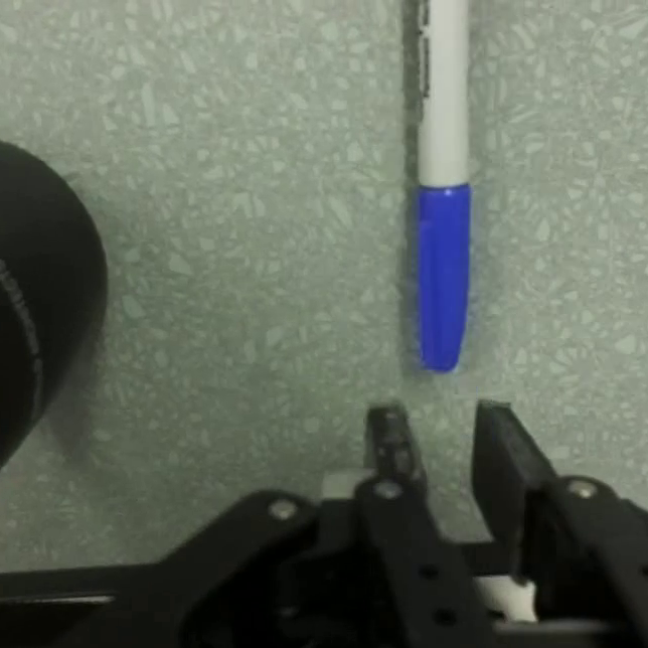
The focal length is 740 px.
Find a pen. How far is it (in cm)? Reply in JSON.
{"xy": [435, 333], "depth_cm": 19.2}
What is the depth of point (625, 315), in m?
0.20
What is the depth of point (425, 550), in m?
0.10
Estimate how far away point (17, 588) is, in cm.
28.4
